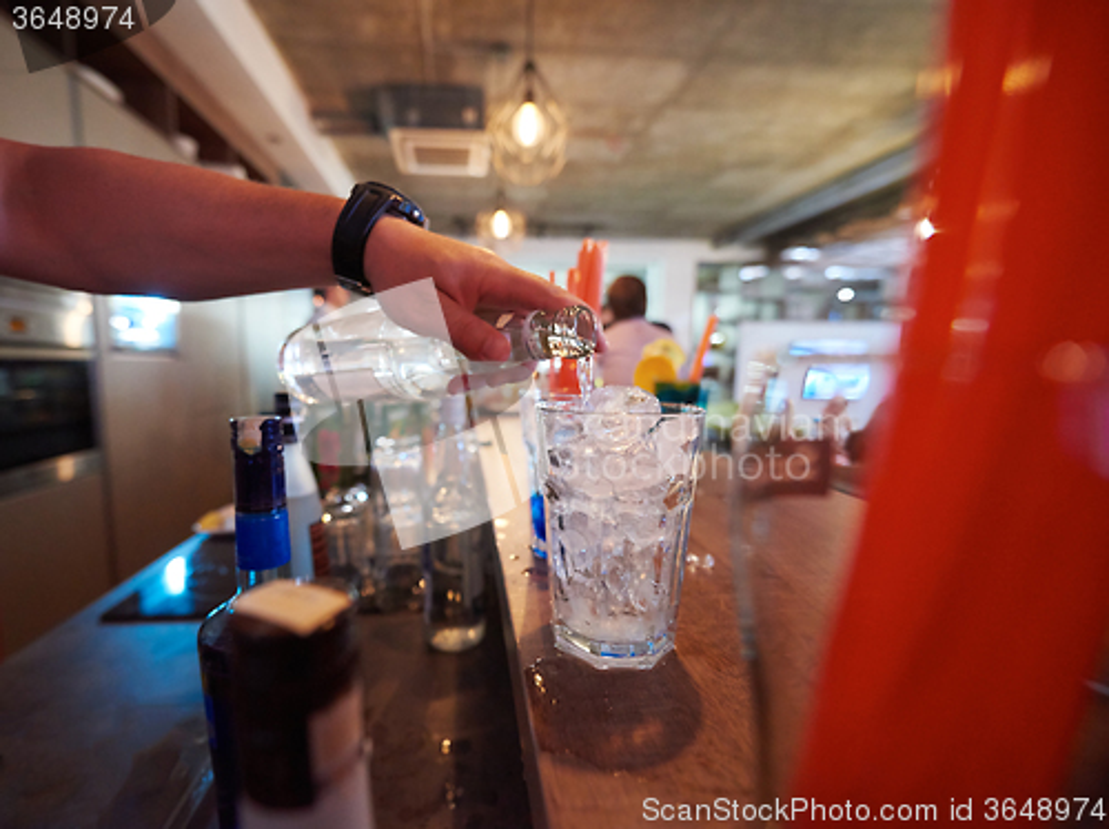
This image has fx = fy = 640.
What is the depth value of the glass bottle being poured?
around 498 mm
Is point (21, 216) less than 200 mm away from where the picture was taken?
no
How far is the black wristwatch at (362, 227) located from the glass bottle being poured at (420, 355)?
around 133 mm
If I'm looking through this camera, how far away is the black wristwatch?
around 384 mm
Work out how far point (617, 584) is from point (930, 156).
around 195 mm
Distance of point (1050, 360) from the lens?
around 128 mm
